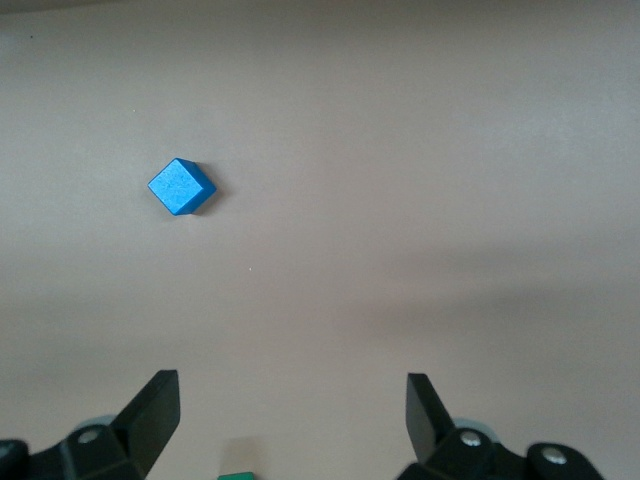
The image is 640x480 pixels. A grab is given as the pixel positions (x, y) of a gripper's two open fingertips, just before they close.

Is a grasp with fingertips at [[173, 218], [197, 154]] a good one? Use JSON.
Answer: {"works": true}

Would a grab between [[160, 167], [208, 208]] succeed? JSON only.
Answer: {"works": true}

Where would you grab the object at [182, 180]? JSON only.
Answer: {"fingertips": [[166, 160], [205, 213]]}

